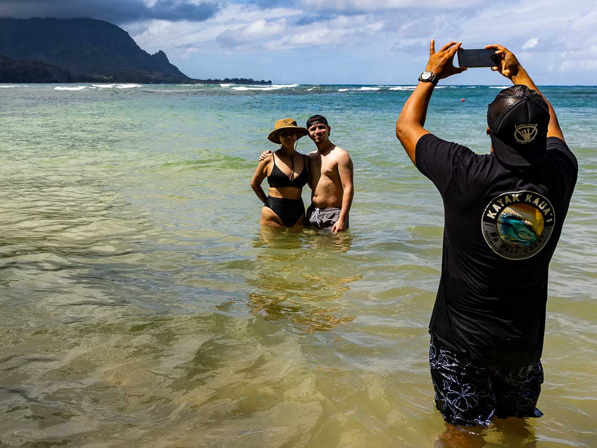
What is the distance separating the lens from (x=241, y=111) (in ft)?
112

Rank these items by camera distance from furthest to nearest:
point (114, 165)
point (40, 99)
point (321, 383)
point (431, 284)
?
1. point (40, 99)
2. point (114, 165)
3. point (431, 284)
4. point (321, 383)

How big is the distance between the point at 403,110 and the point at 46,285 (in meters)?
3.85

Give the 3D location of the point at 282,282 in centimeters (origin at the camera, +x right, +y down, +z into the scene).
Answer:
(-16, 57, 548)

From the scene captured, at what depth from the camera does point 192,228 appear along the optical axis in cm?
760

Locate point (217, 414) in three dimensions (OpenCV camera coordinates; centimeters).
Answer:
(-46, 107, 316)

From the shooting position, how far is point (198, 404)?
128 inches

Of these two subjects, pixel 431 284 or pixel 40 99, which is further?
pixel 40 99

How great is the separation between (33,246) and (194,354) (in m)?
3.37

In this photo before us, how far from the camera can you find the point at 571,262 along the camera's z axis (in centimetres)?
603

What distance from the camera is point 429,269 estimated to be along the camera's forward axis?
19.1 feet

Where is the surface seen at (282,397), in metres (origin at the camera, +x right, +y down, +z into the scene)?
(-0.10, 1.05, 3.40)

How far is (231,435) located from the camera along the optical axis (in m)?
2.97

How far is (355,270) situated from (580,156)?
10.5m

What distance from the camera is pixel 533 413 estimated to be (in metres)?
2.80

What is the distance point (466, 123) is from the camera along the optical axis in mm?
25967

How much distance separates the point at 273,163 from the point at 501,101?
15.9 ft

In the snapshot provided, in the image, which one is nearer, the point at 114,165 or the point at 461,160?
the point at 461,160

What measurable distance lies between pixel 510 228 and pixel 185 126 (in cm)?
2169

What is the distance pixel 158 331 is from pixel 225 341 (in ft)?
1.70

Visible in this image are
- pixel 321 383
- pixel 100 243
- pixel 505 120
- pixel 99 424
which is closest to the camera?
pixel 505 120

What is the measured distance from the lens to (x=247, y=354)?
155 inches

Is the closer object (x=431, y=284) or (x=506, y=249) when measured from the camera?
(x=506, y=249)
